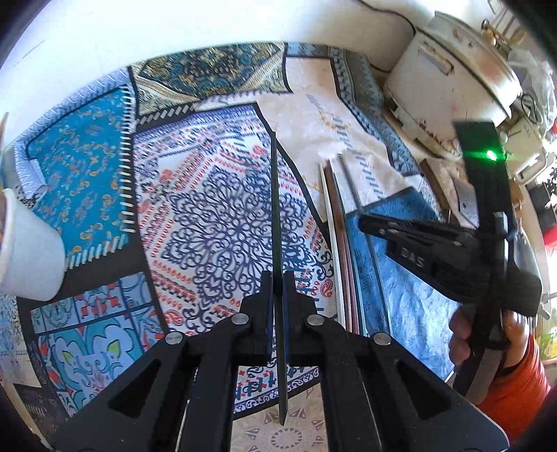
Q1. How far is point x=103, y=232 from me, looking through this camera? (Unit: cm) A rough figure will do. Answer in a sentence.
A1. Point x=103, y=232 lies at roughly 16 cm from the camera.

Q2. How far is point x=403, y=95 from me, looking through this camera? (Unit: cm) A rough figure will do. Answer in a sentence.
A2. Point x=403, y=95 lies at roughly 30 cm from the camera.

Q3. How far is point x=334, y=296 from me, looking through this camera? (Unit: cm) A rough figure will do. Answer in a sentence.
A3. Point x=334, y=296 lies at roughly 19 cm from the camera.

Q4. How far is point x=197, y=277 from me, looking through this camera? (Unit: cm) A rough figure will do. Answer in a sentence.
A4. Point x=197, y=277 lies at roughly 17 cm from the camera.

